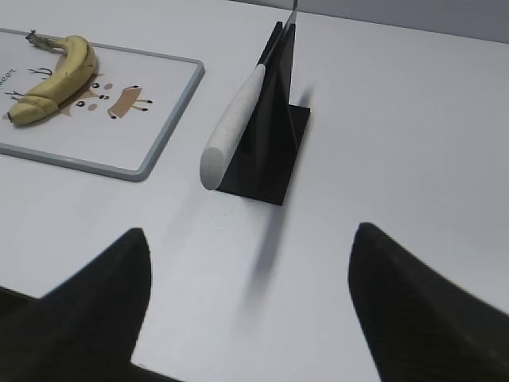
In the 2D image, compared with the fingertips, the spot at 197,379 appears lower.
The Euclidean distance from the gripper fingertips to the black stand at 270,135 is 31.6 centimetres.
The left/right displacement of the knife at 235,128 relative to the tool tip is 1.0 centimetres left.
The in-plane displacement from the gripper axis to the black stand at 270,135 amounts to 2.6 centimetres right and 6.3 centimetres down.
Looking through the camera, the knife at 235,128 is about 29.1 centimetres away.
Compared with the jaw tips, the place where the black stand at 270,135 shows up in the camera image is higher.
